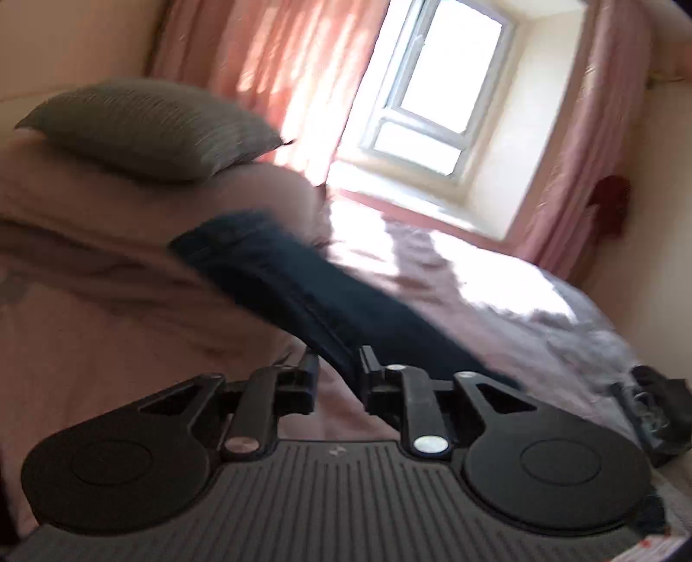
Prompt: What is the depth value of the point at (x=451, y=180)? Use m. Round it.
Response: 2.3 m

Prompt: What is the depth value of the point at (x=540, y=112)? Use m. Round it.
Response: 1.5 m

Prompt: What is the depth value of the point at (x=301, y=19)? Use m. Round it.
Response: 1.0 m

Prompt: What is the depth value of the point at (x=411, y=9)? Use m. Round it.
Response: 1.5 m

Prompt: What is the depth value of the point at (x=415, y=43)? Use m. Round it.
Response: 1.7 m

